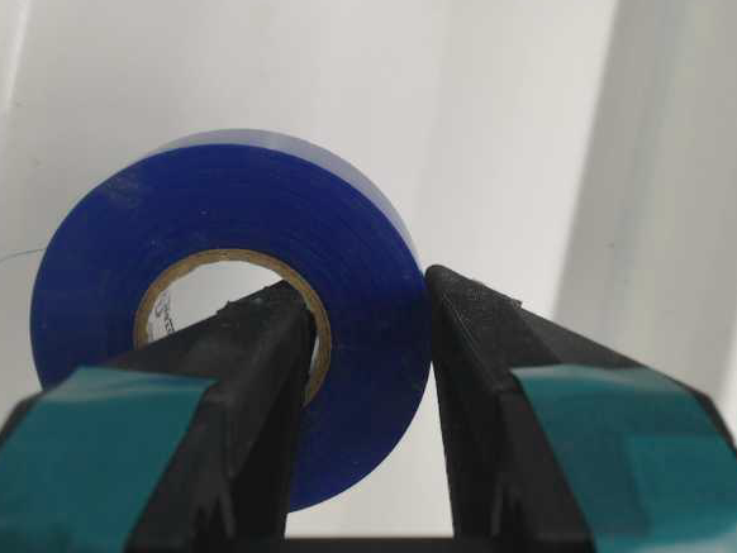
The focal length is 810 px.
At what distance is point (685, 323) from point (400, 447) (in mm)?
83

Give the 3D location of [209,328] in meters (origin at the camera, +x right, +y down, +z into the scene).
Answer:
(-0.023, 0.007, 0.115)

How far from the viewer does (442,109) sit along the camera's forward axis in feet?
0.732

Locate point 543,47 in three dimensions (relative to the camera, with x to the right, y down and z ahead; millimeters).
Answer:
(48, -63, 222)

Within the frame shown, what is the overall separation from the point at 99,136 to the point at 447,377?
140mm

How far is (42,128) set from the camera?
0.224 meters

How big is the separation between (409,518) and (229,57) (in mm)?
139

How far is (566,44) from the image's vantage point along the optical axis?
22.2 cm

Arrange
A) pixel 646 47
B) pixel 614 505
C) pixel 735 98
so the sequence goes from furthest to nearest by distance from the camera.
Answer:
pixel 646 47 > pixel 735 98 > pixel 614 505

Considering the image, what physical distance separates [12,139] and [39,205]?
0.020 meters

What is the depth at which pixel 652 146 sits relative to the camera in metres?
0.220

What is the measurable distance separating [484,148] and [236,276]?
0.077 m

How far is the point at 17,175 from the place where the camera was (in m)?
0.224

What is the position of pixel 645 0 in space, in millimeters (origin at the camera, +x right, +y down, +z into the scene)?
(76, -76, 220)

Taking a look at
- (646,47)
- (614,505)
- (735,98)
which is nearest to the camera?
(614,505)

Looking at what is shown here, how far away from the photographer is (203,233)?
0.428 ft

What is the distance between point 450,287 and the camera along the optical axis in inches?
5.32

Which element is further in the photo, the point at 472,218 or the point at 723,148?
the point at 472,218

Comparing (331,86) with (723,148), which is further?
(331,86)

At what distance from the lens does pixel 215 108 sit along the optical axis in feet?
0.735

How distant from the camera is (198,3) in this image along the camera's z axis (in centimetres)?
22.3

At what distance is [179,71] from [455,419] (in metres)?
0.142
